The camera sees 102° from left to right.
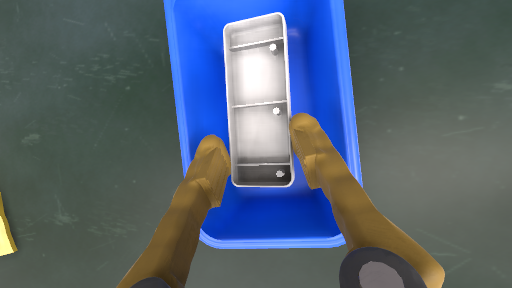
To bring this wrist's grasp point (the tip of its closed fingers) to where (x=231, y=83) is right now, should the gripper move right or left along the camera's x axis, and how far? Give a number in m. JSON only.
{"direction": "left", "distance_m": 0.019}

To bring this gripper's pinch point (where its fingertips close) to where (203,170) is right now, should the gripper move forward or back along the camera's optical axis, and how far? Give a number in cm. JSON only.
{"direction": "back", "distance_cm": 2.7}

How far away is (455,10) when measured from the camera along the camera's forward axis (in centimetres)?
18.9

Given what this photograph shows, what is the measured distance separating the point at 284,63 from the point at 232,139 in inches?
2.40

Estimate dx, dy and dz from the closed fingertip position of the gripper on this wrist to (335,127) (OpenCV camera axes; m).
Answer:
(0.057, -0.013, 0.017)

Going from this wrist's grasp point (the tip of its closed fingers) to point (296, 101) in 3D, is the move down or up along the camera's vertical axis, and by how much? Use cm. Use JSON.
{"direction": "up", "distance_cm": 4.4}

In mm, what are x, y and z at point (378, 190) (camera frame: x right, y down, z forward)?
(121, 46, 206)

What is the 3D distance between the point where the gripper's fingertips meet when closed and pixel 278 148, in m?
0.014

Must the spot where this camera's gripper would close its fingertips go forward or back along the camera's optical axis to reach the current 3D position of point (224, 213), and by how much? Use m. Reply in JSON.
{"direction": "forward", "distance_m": 0.053}

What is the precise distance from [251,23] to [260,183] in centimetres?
10.5

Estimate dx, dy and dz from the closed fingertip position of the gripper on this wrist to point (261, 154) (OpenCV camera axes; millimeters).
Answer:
(2, 7, 8)

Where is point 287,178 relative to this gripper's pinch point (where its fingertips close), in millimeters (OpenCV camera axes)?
(19, 22, 3)

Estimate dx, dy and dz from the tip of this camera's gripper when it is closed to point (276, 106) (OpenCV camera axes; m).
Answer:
(0.012, -0.026, 0.004)

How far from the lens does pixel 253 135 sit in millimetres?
145

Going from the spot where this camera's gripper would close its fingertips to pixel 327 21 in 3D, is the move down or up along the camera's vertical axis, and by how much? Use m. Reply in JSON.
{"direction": "up", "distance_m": 0.086}

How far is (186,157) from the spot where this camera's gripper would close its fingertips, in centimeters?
6.2

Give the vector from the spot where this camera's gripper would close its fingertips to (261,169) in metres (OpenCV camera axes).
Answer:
(0.002, 0.017, 0.008)

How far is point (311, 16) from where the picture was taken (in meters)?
0.180

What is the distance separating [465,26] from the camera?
0.616 feet

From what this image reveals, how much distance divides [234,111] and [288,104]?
0.131ft
